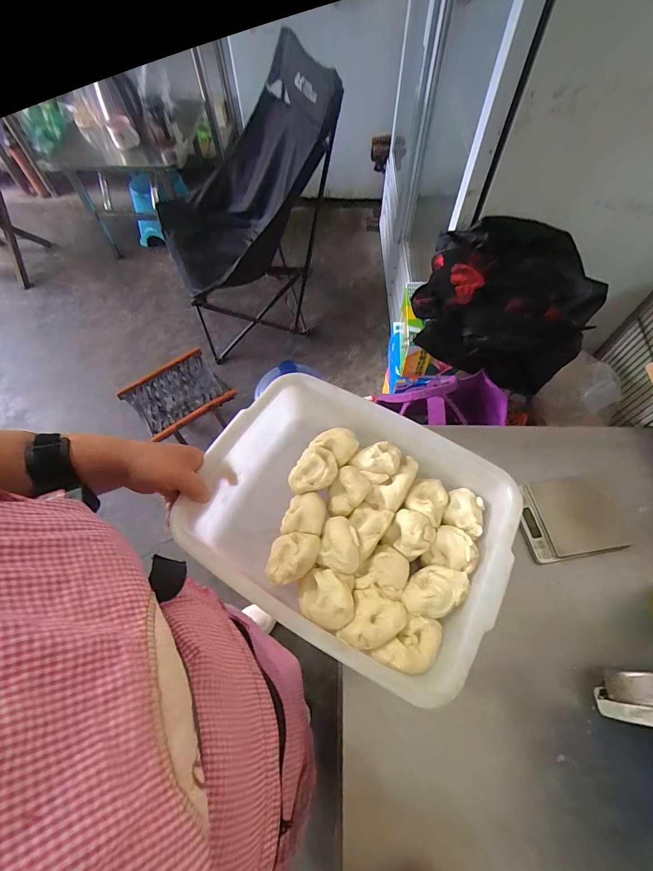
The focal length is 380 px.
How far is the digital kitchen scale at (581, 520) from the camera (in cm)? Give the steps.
Edges: (520, 529), (619, 510)
Physical span ≈ 13.7 cm
Span in the image = √((619 − 520)² + (529 − 510)²) = 101 px
Depth = focal length × physical span ÷ span in the image = 380 × 13.7 ÷ 101 = 51.5 cm
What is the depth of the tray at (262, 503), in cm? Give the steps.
Edges: (208, 447), (497, 618)
Physical span ≈ 42.0 cm
Span in the image = √((497 − 208)² + (618 − 447)²) = 336 px
Depth = focal length × physical span ÷ span in the image = 380 × 42.0 ÷ 336 = 47.5 cm
